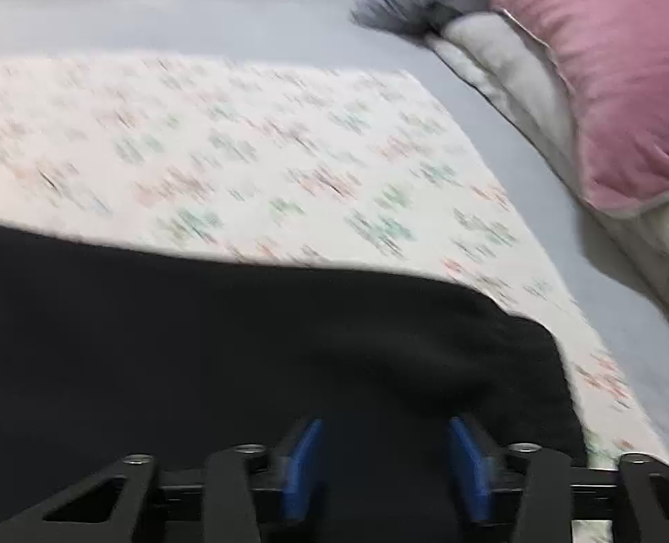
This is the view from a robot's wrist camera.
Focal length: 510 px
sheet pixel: 182,143
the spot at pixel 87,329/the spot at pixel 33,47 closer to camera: The spot at pixel 87,329
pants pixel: 182,336
